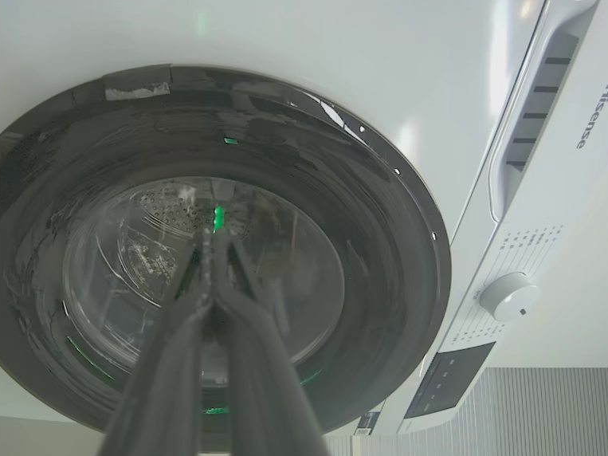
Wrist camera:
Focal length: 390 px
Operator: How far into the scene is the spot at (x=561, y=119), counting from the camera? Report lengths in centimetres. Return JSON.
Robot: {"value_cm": 38.9}
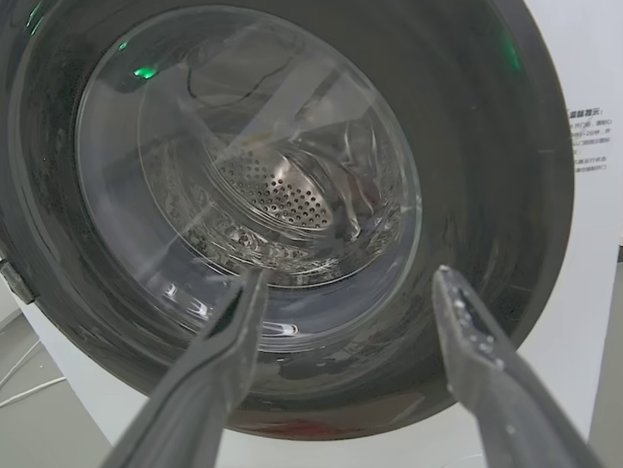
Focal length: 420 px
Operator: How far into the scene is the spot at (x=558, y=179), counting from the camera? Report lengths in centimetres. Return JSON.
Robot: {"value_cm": 25.6}
